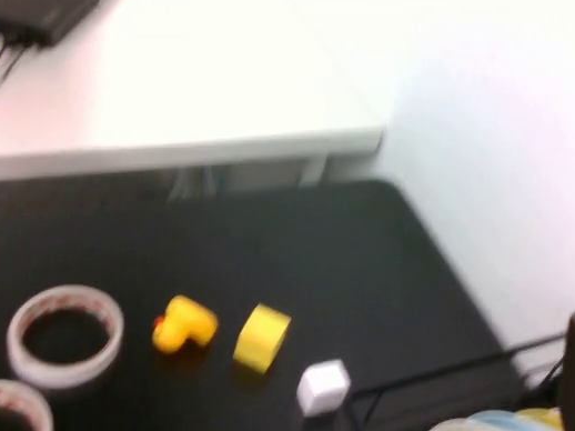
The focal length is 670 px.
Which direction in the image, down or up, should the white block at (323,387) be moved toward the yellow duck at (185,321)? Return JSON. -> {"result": "up"}
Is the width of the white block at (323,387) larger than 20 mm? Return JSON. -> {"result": true}
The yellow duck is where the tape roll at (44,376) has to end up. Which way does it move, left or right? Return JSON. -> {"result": "right"}
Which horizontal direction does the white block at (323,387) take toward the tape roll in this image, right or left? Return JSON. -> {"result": "left"}
